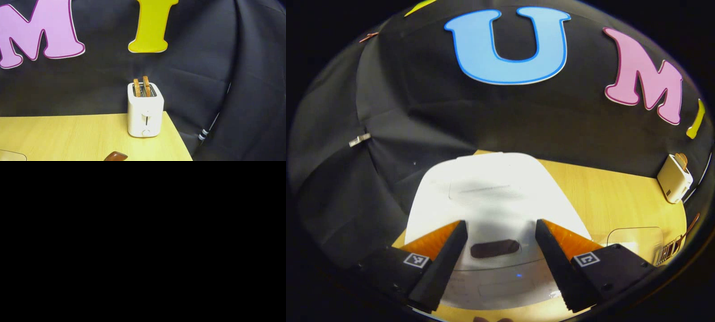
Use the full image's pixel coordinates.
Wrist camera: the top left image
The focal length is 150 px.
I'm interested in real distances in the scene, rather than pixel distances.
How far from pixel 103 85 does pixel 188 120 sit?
1.438 feet

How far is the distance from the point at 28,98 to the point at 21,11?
1.432ft

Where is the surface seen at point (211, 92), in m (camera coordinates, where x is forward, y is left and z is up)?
(0.613, -0.310, -0.042)

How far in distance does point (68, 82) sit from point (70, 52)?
0.15 metres

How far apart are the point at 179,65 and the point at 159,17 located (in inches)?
9.08

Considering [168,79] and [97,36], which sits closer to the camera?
[97,36]

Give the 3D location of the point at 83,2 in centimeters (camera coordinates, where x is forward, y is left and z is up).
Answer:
(39.6, 16.3, 29.8)

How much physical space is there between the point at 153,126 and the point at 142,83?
21.3 cm

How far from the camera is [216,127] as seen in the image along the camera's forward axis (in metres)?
0.56

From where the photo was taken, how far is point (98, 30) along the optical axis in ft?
1.52

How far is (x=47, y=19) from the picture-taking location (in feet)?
1.25

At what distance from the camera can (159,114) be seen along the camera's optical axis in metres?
0.49

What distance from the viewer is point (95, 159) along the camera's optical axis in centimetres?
38.7

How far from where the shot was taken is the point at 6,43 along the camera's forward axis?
14.09 inches

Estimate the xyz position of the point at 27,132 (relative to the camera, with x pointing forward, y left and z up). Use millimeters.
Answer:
(471, 506, -247)

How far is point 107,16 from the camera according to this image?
44.7 cm

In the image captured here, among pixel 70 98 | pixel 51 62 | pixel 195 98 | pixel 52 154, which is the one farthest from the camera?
pixel 195 98

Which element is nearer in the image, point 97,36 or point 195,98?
point 97,36

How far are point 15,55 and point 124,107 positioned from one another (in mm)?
537

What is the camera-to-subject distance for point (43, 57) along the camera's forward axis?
1.457ft

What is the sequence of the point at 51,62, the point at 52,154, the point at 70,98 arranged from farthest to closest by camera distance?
the point at 70,98 → the point at 51,62 → the point at 52,154

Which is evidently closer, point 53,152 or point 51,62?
point 53,152

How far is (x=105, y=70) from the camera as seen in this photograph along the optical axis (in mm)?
557
